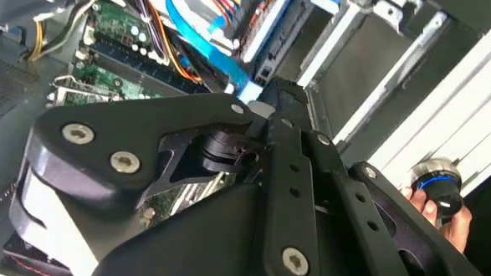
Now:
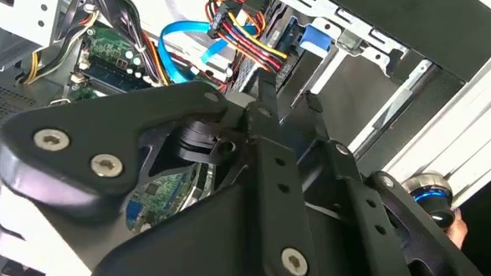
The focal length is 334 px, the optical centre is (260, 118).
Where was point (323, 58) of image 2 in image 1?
[333, 15]
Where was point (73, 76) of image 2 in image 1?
[77, 52]
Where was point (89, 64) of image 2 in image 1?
[94, 40]
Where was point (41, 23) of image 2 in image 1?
out of view
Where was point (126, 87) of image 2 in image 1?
[131, 63]
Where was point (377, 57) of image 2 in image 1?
[390, 12]
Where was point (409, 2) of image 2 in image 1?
out of view
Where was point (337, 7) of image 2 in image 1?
out of view
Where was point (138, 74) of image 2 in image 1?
[143, 51]
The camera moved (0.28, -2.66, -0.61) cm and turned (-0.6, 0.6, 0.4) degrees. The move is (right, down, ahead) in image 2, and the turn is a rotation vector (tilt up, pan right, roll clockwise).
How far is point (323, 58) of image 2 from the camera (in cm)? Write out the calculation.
Same point in image 1: (333, 15)
Lens distortion: small
Corrected for the turn = (333, 15) rotated by (0.6, -0.6, -0.4) degrees = (329, 11)
Disparity in y = 11 - 58 = -47 px
Pixels from centre = 11 - 118 = -107 px
Depth = (focal length * move down - pixels from centre * move ahead) / disparity = (334 * (-2.66) - (-107) * (-0.61)) / (-47) = (-888.44 - 65.27) / (-47) = -953.71 / (-47) = 20.3 cm
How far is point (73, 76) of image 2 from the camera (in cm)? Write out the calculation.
Same point in image 1: (77, 52)
Lens distortion: small
Corrected for the turn = (77, 52) rotated by (0.6, -0.6, -0.4) degrees = (72, 49)
Disparity in y = 49 - 76 = -27 px
Pixels from centre = 49 - 118 = -69 px
Depth = (focal length * move down - pixels from centre * move ahead) / disparity = (334 * (-2.66) - (-69) * (-0.61)) / (-27) = (-888.44 - 42.09) / (-27) = -930.53 / (-27) = 34.5 cm
